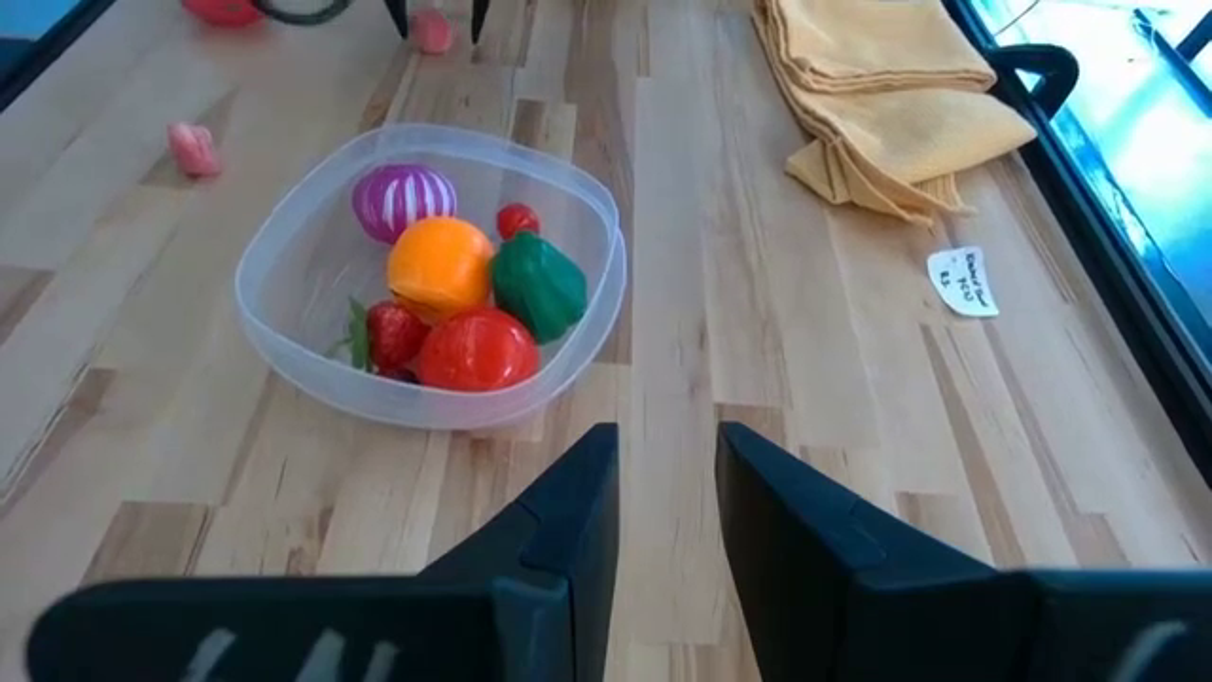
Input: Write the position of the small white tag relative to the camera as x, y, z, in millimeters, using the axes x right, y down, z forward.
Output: (230, -55, 410)
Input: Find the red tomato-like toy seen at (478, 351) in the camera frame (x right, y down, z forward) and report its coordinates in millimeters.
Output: (-61, 2, 276)
